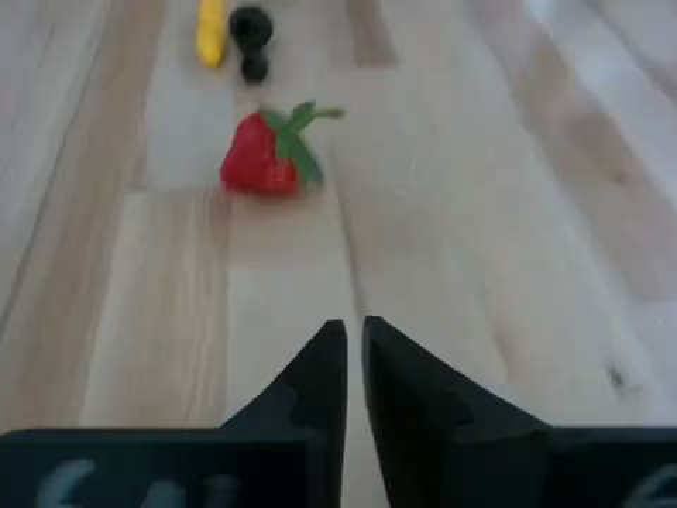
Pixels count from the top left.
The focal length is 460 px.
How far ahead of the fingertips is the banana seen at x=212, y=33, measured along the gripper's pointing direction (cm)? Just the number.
18
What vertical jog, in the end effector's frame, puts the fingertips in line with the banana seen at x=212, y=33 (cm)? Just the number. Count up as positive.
9
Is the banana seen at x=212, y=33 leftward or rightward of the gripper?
left
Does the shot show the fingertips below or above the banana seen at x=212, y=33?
below
